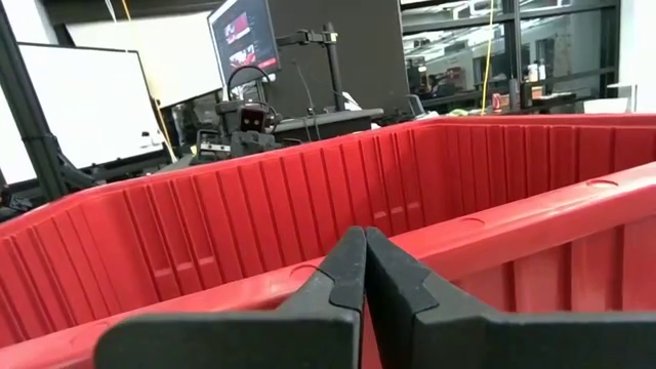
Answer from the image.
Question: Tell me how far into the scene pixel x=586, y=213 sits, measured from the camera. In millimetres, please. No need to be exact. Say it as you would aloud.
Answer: One hundred thirty-three millimetres.

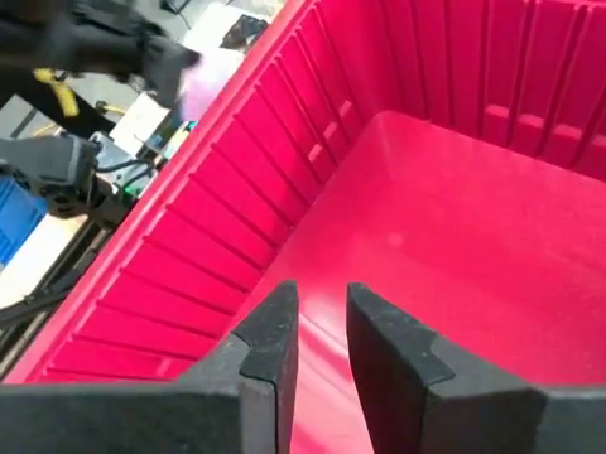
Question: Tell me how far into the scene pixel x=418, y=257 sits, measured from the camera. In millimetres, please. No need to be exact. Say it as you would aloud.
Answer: Four hundred thirty-nine millimetres.

